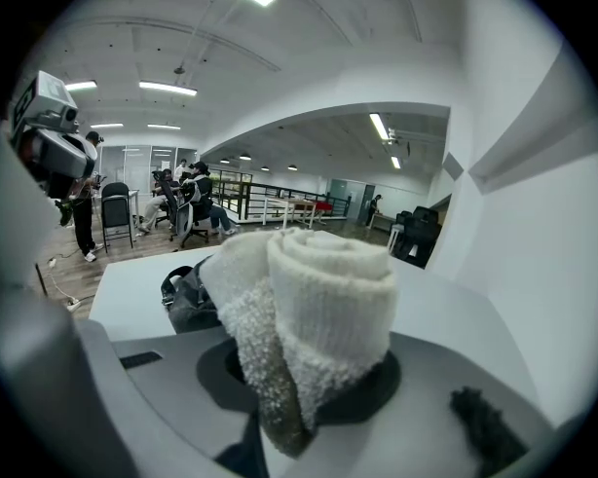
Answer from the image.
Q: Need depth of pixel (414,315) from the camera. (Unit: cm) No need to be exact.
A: ~27 cm
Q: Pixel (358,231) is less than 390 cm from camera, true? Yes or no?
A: no
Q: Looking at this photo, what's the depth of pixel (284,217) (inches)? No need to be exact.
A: ~128 in
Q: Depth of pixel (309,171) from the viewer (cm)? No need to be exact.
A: ~547 cm
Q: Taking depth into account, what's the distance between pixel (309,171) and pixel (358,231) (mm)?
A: ~2975 mm
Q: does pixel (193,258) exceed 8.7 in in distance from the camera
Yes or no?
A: yes
